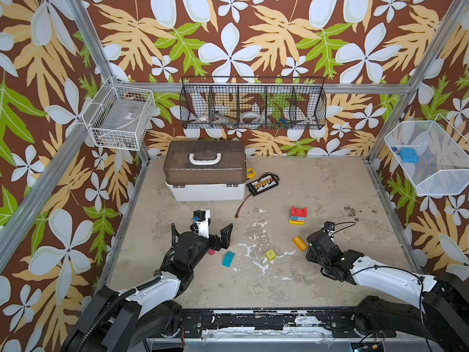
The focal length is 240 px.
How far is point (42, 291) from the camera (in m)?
0.622
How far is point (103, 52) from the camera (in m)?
0.852
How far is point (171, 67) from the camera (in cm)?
90.5
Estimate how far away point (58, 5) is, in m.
0.688
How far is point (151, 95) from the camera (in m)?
0.923
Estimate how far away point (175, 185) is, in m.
0.940
